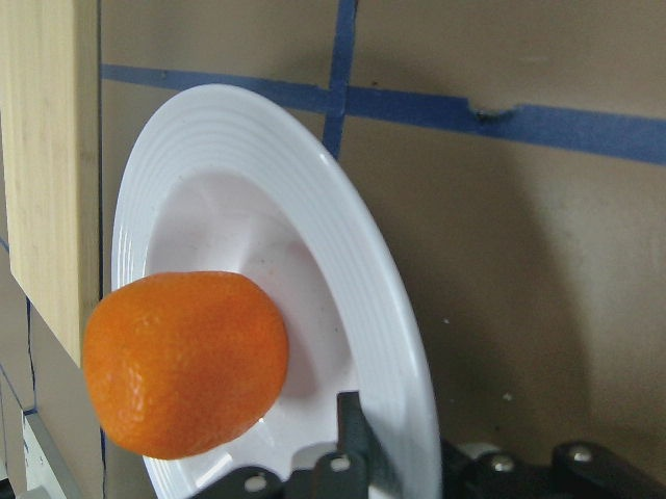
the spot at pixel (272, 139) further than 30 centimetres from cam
Nope

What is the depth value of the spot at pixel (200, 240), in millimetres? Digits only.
216

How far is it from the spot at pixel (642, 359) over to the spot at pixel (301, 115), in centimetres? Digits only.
13.9

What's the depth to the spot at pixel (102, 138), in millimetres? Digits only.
339

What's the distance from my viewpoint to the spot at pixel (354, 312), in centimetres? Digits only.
12.8

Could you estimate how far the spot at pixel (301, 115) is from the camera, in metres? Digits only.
0.190

